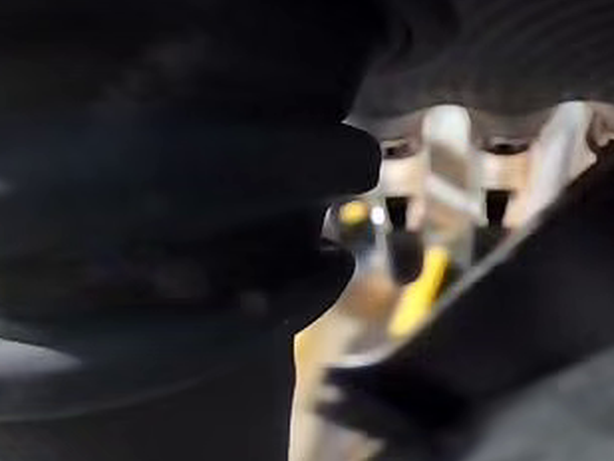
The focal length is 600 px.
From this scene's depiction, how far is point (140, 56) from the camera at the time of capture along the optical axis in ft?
0.163

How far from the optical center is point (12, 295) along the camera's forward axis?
0.049 m

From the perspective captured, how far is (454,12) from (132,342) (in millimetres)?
40

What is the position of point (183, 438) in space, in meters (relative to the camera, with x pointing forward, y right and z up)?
(0.058, -0.012, -0.020)

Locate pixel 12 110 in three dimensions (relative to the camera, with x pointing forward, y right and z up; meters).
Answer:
(0.049, -0.020, 0.008)

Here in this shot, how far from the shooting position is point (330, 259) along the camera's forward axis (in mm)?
61

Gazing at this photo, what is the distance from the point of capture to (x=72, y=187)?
0.156 feet

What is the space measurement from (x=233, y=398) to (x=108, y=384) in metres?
0.012

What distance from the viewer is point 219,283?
0.055 metres

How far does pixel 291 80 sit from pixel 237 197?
0.011 metres

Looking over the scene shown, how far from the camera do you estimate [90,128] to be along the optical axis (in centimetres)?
5.0

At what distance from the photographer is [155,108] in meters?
0.051

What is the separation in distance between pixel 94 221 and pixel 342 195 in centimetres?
2.3

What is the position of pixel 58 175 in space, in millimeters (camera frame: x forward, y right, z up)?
(48, -17, 3)

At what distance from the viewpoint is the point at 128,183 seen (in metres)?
0.048

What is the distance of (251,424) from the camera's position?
2.34 inches

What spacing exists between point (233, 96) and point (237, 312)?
1.8cm
